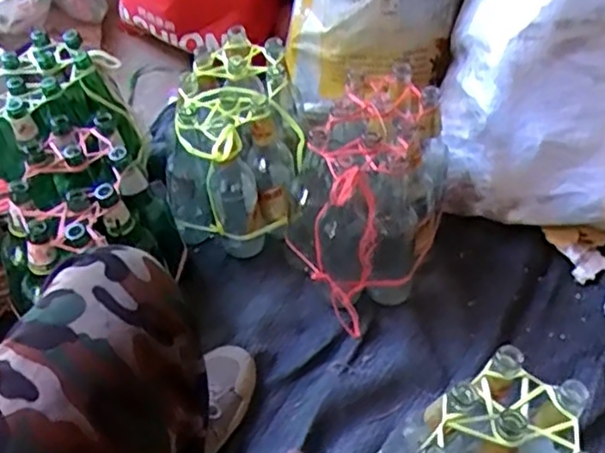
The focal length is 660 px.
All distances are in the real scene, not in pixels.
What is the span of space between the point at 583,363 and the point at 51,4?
4.284 ft

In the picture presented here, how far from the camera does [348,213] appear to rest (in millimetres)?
880

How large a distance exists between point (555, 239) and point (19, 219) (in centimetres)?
78.5

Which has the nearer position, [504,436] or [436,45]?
[504,436]

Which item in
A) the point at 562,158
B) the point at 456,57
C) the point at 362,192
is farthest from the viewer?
the point at 456,57

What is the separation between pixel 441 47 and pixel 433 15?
5.8cm

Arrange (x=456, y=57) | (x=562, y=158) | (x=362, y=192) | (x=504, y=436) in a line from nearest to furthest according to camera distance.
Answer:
(x=504, y=436)
(x=362, y=192)
(x=562, y=158)
(x=456, y=57)

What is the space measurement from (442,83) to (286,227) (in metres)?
0.350

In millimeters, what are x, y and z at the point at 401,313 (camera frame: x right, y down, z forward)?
(149, 131, 998)

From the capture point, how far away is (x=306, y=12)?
112.8 centimetres

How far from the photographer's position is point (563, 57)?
92.1 centimetres

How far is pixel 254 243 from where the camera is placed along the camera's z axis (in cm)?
105.2

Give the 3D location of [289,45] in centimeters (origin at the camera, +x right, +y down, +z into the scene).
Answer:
(-2.3, -31.1, 113.6)

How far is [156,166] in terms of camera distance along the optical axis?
119.4 centimetres

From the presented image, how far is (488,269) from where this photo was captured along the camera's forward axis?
3.389ft

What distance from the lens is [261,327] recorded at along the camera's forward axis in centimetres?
97.5

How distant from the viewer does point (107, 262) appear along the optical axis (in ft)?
1.417

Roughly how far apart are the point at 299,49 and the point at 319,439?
0.638m

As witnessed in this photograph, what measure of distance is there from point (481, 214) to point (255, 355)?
433 millimetres

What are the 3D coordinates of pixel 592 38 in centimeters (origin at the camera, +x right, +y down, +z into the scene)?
(38.6, -25.1, 90.7)

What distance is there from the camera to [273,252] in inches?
41.64

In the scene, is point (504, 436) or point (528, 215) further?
point (528, 215)

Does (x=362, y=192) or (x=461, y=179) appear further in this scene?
(x=461, y=179)
